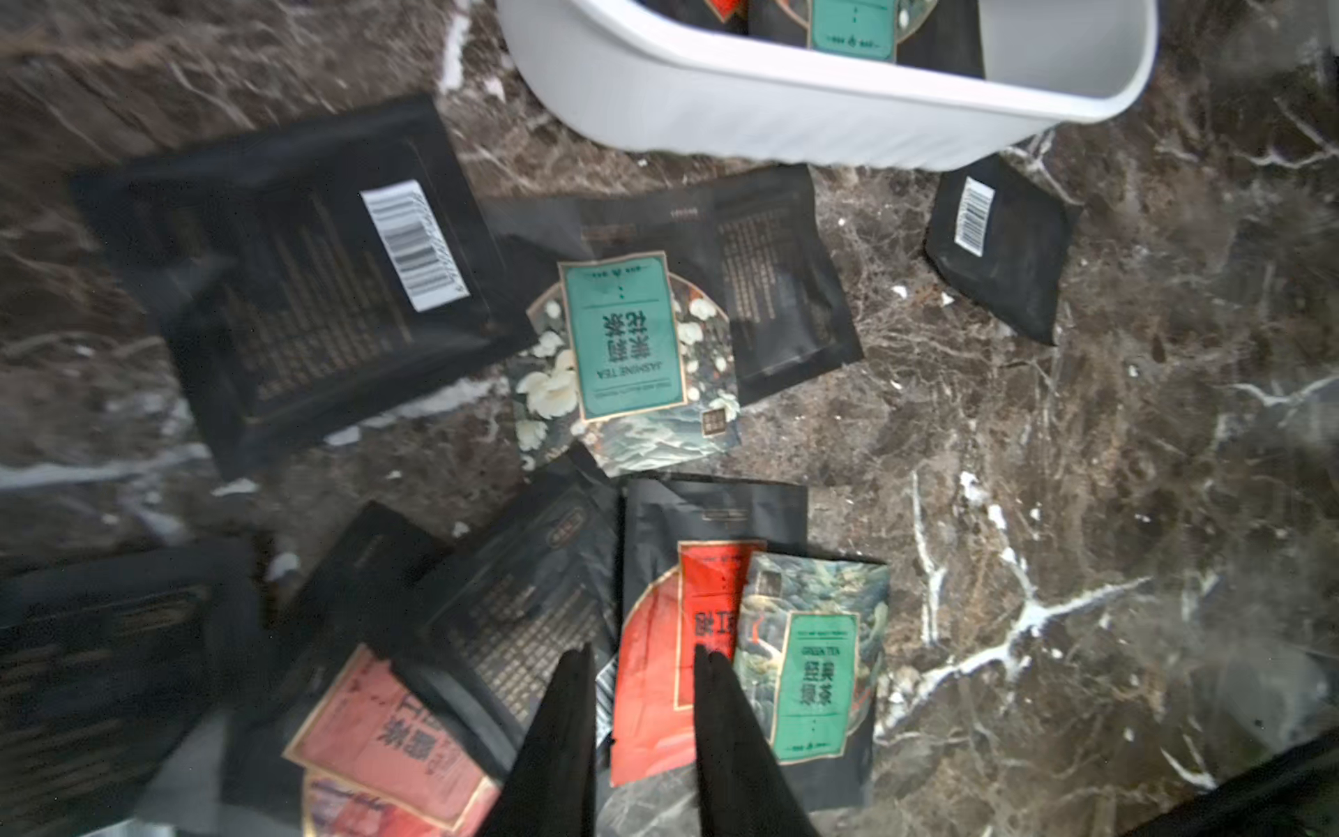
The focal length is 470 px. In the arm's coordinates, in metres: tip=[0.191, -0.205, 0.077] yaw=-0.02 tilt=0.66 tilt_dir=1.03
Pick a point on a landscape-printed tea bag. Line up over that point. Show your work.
Landscape-printed tea bag: at (625, 385)
Spot straight below the gripper: (591, 592)
Gap right in the image: about 0.011 m
Gap up in the image: about 0.062 m
Image right, in the arm's axes = (cos(yaw), sin(yaw)) = (cos(-0.02), sin(-0.02)) = (1.000, -0.020)
Image up, in the arm's axes = (-sin(yaw), cos(yaw)) = (0.020, 1.000)
Move = gap right * image right + gap up * image up = 0.011 * (1.000, -0.020) + 0.062 * (0.020, 1.000) = (0.012, 0.062) m
New position = tip + move = (0.191, -0.205) + (0.012, 0.062) = (0.203, -0.143) m
Length of the move = sqrt(0.012^2 + 0.062^2) = 0.063 m
Lined up to begin with (within 0.02 m)? 0.063 >= 0.02, so no
